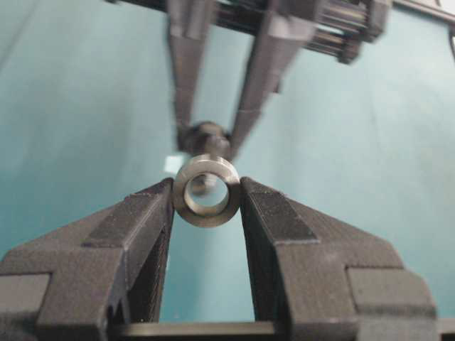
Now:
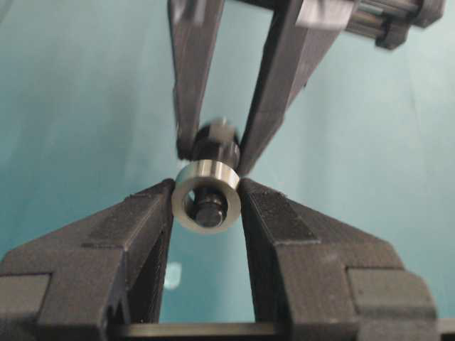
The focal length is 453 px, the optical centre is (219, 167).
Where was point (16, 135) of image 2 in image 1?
[30, 139]
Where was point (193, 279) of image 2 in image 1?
[187, 260]
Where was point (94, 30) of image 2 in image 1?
[97, 50]
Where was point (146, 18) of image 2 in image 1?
[143, 40]
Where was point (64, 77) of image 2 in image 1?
[71, 90]
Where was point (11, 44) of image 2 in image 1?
[23, 61]
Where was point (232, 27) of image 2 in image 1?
[218, 48]
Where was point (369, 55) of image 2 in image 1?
[341, 73]
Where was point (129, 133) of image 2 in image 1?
[129, 138]
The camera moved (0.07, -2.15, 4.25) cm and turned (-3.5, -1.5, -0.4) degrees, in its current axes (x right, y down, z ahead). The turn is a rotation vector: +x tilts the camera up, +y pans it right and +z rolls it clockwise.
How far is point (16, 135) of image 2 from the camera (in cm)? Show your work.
In image 1: (30, 139)
Lens distortion: small
Without the rotation = (30, 139) rotated by (3.5, 1.5, 0.4) degrees = (43, 110)
Disparity in x = 43 - 16 = 27 px
Pixels from centre = 43 - 219 = -176 px
Depth = (focal length * move right - pixels from centre * move ahead) / disparity = (453 * 0.07 - (-176) * 4.25) / 27 = (31.71 - (-748)) / 27 = 779.71 / 27 = 28.9 cm
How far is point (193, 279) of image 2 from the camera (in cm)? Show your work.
In image 1: (187, 260)
Lens distortion: small
Without the rotation = (187, 260) rotated by (3.5, 1.5, 0.4) degrees = (199, 231)
Disparity in y = 231 - 279 = -48 px
Pixels from centre = 231 - 167 = 64 px
Depth = (focal length * move down - pixels from centre * move ahead) / disparity = (453 * (-2.15) - 64 * 4.25) / (-48) = (-973.95 - 272) / (-48) = -1245.95 / (-48) = 26.0 cm
